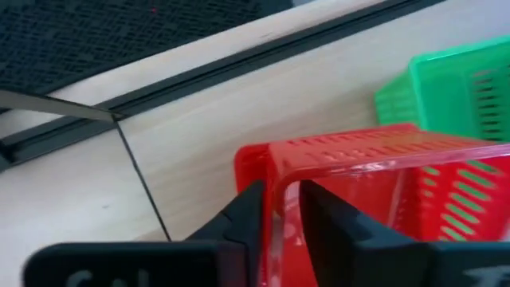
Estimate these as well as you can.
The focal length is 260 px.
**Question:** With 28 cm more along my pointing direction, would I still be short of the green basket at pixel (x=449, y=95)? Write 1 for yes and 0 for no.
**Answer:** 0

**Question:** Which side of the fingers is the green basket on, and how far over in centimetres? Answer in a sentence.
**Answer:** In the left-right direction, the green basket is displaced from the claw by 15.6 cm right.

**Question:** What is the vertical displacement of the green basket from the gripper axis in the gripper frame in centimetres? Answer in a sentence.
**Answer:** The TCP, moving up or down in the tool frame to center on the green basket, needs to go 2.1 cm up.

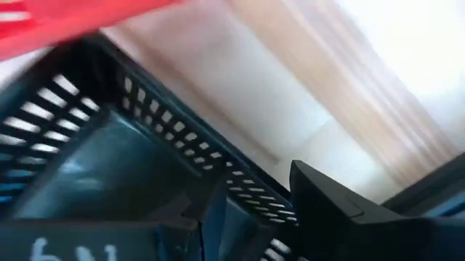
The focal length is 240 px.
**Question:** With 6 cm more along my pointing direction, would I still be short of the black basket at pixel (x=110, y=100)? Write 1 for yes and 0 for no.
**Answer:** 0

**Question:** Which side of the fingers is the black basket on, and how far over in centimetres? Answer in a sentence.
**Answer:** In the left-right direction, the black basket is displaced from the claw by 8.4 cm left.

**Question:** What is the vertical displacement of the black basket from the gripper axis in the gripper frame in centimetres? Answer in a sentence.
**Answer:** The TCP, moving up or down in the tool frame to center on the black basket, needs to go 2.5 cm up.

